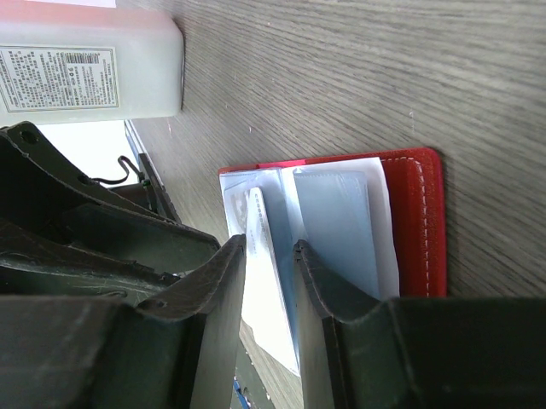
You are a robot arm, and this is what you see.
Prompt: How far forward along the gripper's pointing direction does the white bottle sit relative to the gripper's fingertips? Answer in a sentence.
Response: That'd be 0.136 m.

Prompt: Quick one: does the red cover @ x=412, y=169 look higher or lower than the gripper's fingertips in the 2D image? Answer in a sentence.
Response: In the 2D image, the red cover @ x=412, y=169 appears higher than the gripper's fingertips.

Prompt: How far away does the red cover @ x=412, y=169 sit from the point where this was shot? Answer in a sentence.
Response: The depth is 0.090 m.

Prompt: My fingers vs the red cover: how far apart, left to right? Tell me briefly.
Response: From here, 0.040 m right.

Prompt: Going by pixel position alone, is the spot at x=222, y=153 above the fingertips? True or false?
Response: True.

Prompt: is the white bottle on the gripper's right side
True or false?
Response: False

